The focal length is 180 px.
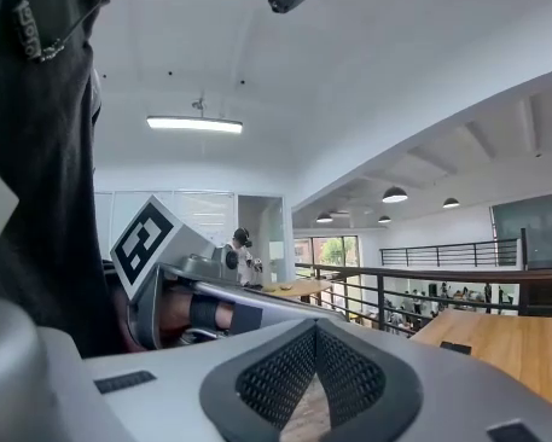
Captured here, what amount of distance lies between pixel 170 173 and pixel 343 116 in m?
2.604

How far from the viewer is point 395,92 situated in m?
1.112

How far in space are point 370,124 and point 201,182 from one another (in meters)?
2.529

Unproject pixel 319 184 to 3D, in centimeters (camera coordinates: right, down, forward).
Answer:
(52.4, -46.2, 219.5)

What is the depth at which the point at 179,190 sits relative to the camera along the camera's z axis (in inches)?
109.69

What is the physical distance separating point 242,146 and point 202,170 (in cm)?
78.5

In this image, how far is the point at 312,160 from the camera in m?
2.354

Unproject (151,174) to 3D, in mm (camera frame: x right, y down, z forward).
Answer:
(-1963, -730, 2699)

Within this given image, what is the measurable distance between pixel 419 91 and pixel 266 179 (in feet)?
8.469

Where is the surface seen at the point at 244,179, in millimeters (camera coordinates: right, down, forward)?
(-536, -698, 3112)

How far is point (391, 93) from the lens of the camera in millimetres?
1143

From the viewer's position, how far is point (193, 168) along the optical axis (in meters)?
2.905

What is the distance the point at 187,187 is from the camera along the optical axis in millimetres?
2846

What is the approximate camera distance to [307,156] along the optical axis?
8.148 feet

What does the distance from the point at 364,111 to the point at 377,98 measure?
0.597ft

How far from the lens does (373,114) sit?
1350mm

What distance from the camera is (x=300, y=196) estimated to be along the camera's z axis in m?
2.687
